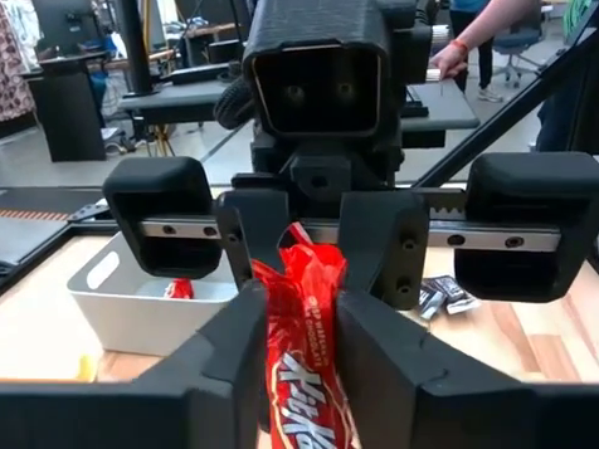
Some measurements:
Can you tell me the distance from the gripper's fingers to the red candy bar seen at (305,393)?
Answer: 1.0in.
